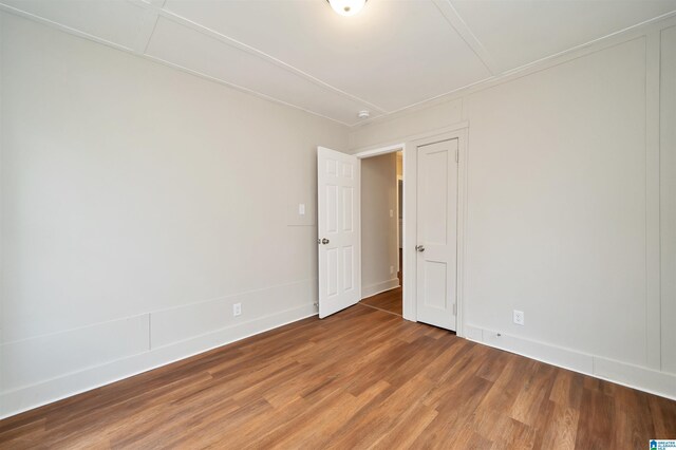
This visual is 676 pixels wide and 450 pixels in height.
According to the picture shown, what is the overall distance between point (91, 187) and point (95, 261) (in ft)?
1.84

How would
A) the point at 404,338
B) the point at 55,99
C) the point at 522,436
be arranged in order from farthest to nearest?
the point at 404,338 → the point at 55,99 → the point at 522,436

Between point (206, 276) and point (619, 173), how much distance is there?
11.6ft

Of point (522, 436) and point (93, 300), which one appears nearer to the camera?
point (522, 436)

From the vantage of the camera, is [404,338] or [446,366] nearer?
[446,366]

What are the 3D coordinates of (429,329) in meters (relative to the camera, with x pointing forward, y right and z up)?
(3.11, 1.03, -1.17)

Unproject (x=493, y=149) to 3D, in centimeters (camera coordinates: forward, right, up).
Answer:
(267, 151, 73)

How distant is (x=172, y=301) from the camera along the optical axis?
247 cm

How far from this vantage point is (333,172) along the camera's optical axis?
359cm

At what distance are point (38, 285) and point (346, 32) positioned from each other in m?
2.77

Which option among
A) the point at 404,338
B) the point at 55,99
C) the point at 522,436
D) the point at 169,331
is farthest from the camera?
the point at 404,338

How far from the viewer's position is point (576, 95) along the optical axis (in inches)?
87.9

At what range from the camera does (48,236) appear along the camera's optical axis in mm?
1917

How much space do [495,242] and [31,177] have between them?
3726mm

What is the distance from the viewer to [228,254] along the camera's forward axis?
9.23 ft

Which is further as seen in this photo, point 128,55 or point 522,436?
point 128,55

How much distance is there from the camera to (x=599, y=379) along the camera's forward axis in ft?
6.95

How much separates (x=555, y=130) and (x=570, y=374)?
1997 mm

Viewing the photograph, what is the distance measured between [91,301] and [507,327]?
11.6 feet

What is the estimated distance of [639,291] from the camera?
201 cm

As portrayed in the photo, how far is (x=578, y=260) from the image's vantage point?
2252 mm

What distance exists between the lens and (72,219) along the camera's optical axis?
2000mm

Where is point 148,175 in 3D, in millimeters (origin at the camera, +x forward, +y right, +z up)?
(2324, -1599, 414)
